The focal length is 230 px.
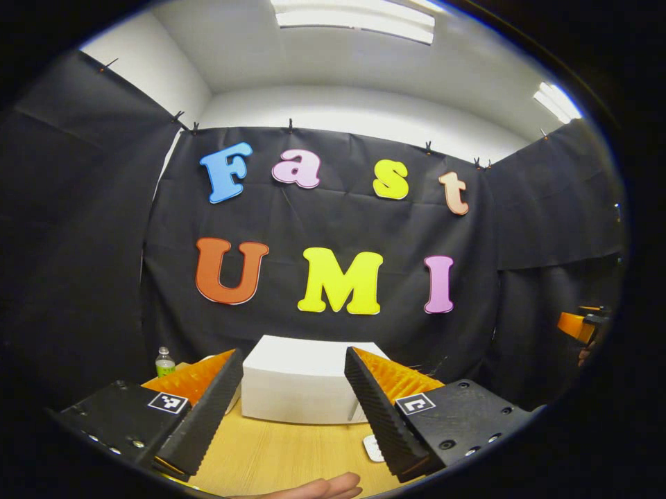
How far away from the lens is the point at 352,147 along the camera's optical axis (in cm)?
101.2

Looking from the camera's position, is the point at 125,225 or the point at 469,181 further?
the point at 469,181

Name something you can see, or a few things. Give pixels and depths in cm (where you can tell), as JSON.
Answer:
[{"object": "wooden tabletop", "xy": [275, 454]}, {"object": "white microwave oven", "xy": [302, 381], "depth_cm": 40.7}, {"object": "small bottle", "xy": [164, 361], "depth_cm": 38.7}]

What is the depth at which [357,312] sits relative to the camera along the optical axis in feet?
2.74

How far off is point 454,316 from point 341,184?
2.861 ft

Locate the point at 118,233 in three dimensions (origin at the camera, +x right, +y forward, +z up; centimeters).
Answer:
(-81.0, 54.6, 7.6)

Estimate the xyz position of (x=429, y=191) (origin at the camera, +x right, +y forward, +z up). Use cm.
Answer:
(49.7, 101.4, 32.8)

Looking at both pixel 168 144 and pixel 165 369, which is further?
pixel 168 144

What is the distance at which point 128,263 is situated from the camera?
0.60 metres

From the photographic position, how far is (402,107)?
1.24 m

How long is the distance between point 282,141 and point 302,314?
35.98 inches

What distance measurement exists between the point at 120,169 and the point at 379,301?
124.5cm

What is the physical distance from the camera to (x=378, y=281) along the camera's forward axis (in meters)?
0.88

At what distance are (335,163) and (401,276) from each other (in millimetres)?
652

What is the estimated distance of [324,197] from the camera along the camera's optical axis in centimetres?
93.0

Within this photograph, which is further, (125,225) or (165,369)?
(125,225)

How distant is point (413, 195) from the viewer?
99.9 centimetres

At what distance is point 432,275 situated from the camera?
35.09 inches
